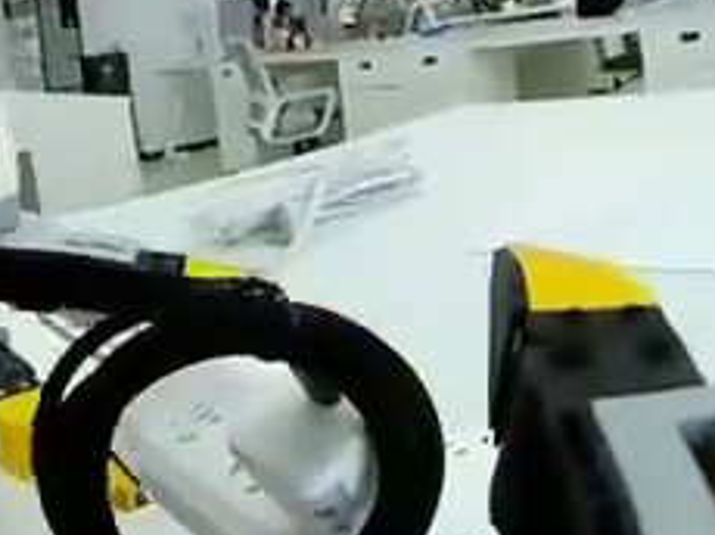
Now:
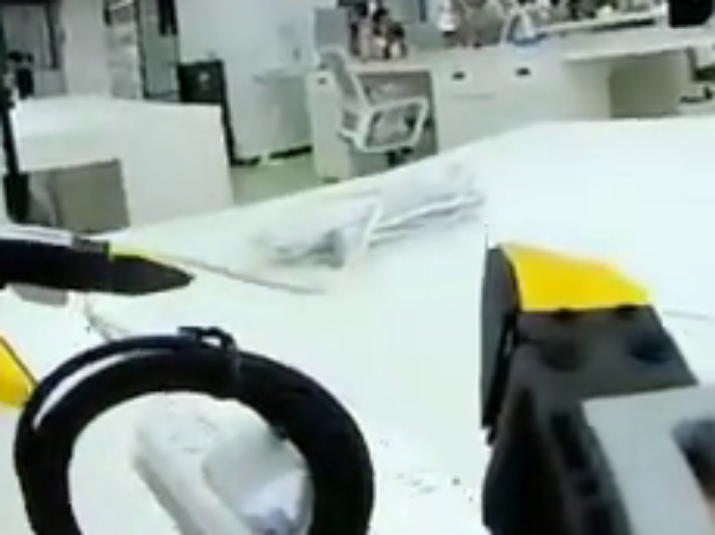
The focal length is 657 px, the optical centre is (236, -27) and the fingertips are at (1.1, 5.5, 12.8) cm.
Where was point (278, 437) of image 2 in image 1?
[324, 401]
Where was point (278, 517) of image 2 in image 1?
[338, 493]
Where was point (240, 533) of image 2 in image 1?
[276, 521]
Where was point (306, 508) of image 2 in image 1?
[369, 479]
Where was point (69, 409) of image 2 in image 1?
[106, 381]
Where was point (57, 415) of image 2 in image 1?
[91, 388]
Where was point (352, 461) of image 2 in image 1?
[422, 416]
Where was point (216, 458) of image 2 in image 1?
[248, 435]
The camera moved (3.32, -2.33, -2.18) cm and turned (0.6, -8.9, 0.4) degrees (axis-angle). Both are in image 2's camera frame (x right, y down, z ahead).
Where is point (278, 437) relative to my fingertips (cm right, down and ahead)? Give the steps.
Match in image 1: (324, 401)
Lens distortion: significant, but it mostly cancels in the depth
With the camera's turn undone = (324, 401) rotated by (-0.6, 8.9, -0.4) degrees = (435, 425)
Shift in x = 435 - 278 = 157 px
Pixels from centre = 435 - 236 = 199 px
Depth = (focal length × move right - pixels from centre × move ahead) / shift = (657 × 3.32 - 199 × (-2.18)) / 157 = (2181.24 - (-433.82)) / 157 = 2615.06 / 157 = 16.7 cm
Right of the camera ≈ 1.3 cm
Down from the camera ≈ 14.5 cm
Offset = (right, down, depth) - fingertips = (1.3, 14.5, 16.7) - (1.1, 5.5, 12.8) = (0.2, 9.0, 3.9) cm
Would the fingertips close on that exact spot? no
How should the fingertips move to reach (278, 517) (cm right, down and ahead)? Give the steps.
Match in image 1: (338, 493)
Lens distortion: too large to triangulate
Estimated depth ≈ 13.7 cm
Right of the camera ≈ 1.2 cm
Down from the camera ≈ 15.4 cm
Offset = (right, down, depth) - fingertips = (1.2, 15.4, 13.7) - (1.1, 5.5, 12.8) = (0.1, 9.9, 0.9) cm
Would the fingertips close on that exact spot? no
